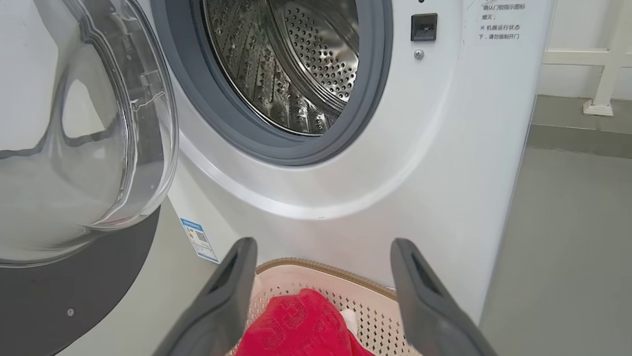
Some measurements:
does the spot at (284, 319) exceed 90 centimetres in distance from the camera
no
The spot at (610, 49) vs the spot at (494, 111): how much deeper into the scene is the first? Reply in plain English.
65.7 centimetres more distance.
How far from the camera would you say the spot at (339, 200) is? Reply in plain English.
46.3 centimetres.
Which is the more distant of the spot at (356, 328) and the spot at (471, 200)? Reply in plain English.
Looks like the spot at (356, 328).
